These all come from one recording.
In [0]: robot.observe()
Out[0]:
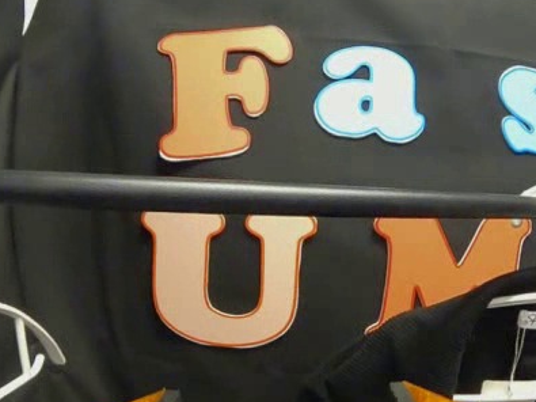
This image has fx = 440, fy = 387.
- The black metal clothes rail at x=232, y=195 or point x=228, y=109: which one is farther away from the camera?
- Point x=228, y=109.
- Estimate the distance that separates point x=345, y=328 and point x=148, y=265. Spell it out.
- Seventeen inches.
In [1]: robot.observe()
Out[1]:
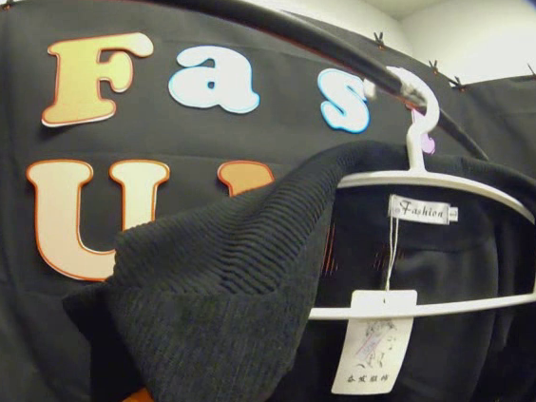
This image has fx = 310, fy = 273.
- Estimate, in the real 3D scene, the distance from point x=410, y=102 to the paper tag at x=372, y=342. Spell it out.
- Eight inches.
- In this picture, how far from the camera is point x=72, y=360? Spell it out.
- Twenty-three inches.
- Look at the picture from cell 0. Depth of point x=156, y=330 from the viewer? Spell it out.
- Thirty-four inches.
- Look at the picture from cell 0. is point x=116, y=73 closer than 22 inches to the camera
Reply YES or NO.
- NO.
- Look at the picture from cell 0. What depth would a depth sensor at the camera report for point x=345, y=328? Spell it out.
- Thirty-three inches.
